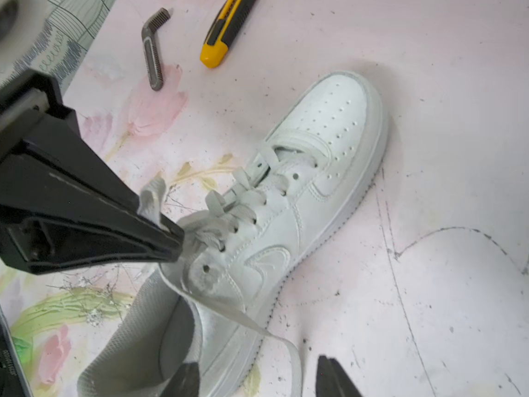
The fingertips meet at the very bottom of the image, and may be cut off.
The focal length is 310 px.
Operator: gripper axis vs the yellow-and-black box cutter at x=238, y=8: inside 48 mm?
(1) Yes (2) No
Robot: 2
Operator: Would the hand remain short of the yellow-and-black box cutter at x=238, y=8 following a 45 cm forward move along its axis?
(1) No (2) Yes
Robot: 1
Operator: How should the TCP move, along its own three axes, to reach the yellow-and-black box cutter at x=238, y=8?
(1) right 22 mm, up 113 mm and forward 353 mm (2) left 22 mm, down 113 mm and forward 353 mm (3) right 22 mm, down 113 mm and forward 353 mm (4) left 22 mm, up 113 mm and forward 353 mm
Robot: 4
